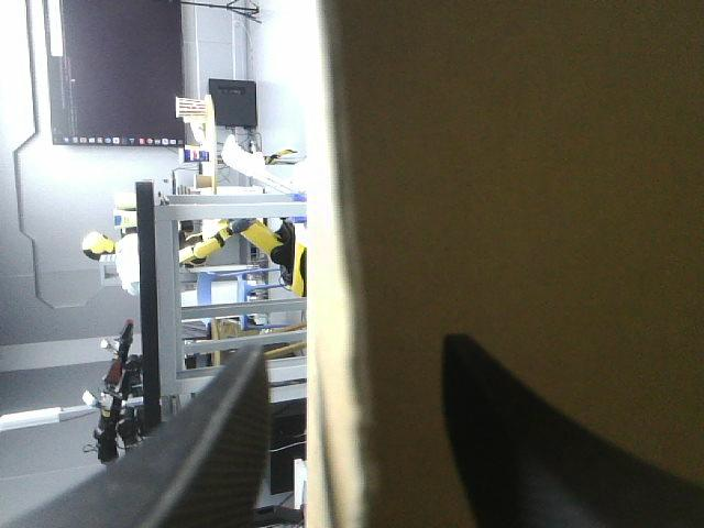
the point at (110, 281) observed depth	248 centimeters
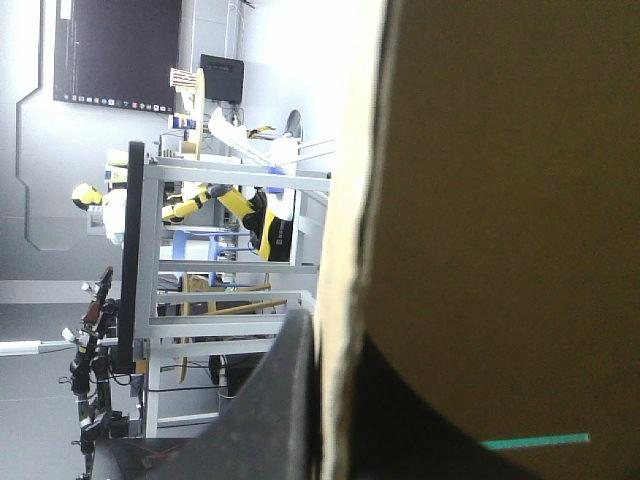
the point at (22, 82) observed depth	499 centimeters
